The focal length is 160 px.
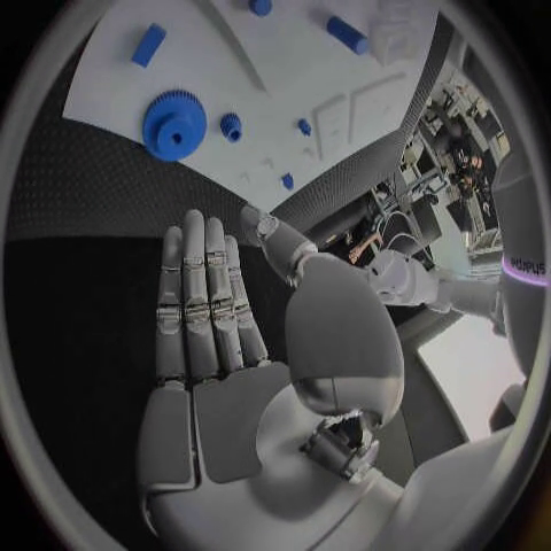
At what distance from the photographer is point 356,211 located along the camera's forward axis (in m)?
1.207

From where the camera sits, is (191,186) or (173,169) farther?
(191,186)

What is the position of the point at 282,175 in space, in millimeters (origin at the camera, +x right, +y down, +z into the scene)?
(22, -151, 270)

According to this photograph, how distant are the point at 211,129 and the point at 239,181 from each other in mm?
102

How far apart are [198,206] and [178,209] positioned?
0.111ft

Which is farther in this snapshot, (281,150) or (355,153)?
(355,153)

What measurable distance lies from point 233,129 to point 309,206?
1.287 ft

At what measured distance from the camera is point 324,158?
27.1 centimetres

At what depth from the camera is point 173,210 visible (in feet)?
0.689

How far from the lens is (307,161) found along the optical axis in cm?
25.8

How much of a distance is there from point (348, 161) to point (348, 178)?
0.331 ft

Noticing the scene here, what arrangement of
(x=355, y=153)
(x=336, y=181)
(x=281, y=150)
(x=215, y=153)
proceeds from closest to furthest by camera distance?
1. (x=215, y=153)
2. (x=281, y=150)
3. (x=355, y=153)
4. (x=336, y=181)

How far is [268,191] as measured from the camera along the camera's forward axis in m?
0.297

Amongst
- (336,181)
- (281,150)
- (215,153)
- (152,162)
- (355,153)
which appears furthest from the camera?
(336,181)

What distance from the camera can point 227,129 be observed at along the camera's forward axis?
12.5cm

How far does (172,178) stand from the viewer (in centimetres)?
16.1

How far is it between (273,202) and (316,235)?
106.2 centimetres

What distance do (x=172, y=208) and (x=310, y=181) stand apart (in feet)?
0.974

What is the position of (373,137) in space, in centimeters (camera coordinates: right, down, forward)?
(22.5, -24.2, 24.3)

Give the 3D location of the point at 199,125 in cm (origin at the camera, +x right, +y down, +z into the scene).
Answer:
(-6.6, -11.0, 10.8)

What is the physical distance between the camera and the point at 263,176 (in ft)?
0.815

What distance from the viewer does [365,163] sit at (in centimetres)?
35.2
